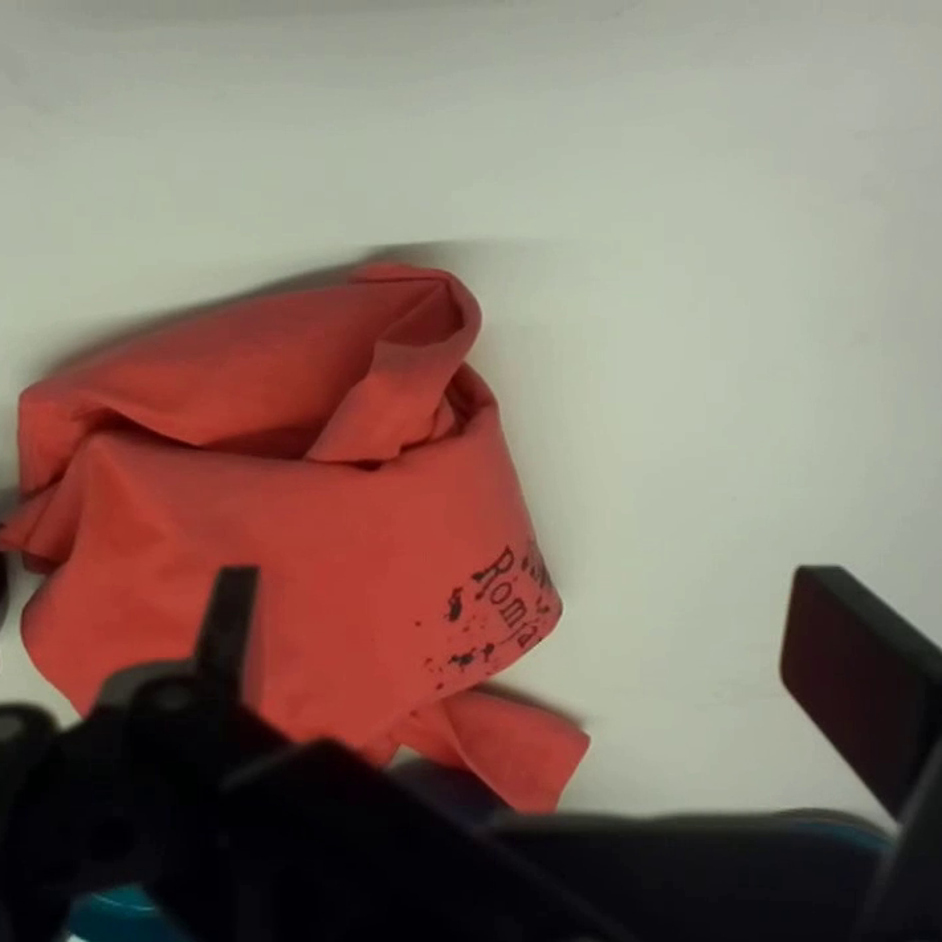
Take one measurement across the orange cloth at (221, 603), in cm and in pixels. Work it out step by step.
Actual size ≈ 21.6 cm
Opposite edges: (32, 656), (528, 518)
Size in pixels = sqrt((528 - 32)^2 + (656 - 518)^2) = 515 px
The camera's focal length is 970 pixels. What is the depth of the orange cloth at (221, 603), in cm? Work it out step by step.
Depth = focal length * actual size / size in pixels = 970 * 21.6 / 515 = 40.7 cm
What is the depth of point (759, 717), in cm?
48.1
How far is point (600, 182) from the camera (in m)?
0.386
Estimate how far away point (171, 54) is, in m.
0.376
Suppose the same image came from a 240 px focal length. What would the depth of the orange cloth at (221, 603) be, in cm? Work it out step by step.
Depth = focal length * actual size / size in pixels = 240 * 21.6 / 515 = 10.1 cm
